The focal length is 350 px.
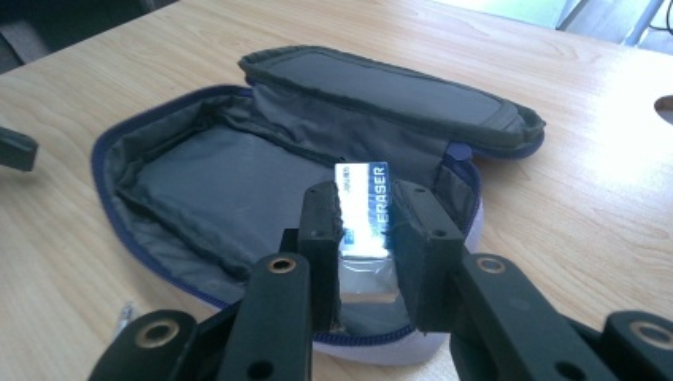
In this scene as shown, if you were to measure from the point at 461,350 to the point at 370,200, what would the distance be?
0.139 feet

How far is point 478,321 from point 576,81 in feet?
1.018

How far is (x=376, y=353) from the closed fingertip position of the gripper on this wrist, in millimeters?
60

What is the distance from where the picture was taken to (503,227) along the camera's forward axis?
0.655 ft

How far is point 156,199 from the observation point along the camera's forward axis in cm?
21.0

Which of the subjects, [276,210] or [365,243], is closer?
[365,243]

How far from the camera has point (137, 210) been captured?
0.657 feet

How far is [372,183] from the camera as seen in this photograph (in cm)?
9.6

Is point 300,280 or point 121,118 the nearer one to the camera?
point 300,280

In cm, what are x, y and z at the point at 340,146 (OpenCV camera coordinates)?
(0.3, -2.9, 23.4)

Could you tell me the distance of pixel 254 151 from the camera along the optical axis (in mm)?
241

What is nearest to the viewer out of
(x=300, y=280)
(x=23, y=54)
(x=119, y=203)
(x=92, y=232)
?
(x=300, y=280)

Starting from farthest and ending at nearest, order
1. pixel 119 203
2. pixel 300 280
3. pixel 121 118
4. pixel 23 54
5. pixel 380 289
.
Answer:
pixel 23 54, pixel 121 118, pixel 119 203, pixel 380 289, pixel 300 280

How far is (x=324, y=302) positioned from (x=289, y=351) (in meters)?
0.027

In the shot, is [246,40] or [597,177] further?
[246,40]

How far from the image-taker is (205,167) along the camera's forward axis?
233 millimetres

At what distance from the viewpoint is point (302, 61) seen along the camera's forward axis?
0.287 meters

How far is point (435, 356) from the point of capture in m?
0.158

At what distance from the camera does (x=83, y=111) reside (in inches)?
11.98

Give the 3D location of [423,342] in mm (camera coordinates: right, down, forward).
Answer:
(35, 61, 137)

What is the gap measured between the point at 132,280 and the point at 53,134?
0.182m

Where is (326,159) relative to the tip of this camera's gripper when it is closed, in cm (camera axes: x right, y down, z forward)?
(-1.5, -2.7, 11.9)

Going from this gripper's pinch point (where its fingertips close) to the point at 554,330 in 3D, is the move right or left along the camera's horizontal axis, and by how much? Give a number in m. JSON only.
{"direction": "right", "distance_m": 0.025}

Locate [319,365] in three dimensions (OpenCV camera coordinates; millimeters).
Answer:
(-7, 81, 158)

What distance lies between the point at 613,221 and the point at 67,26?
123.4 cm

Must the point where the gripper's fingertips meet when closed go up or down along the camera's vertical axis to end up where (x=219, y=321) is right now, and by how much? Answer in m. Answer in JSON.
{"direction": "down", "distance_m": 0.018}

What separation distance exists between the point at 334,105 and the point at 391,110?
0.043 metres
